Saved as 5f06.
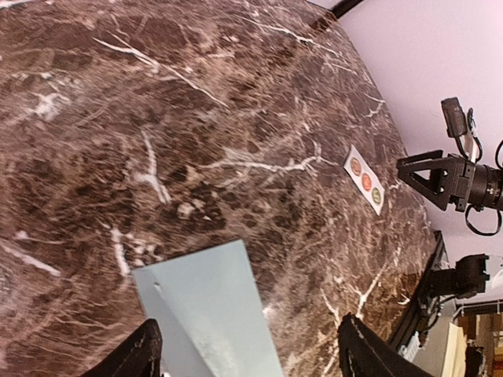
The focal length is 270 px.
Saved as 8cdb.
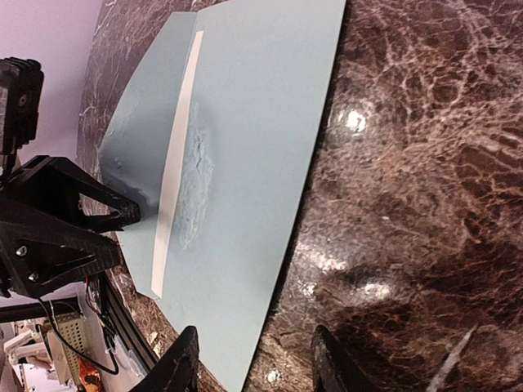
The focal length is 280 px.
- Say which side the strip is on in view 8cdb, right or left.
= left
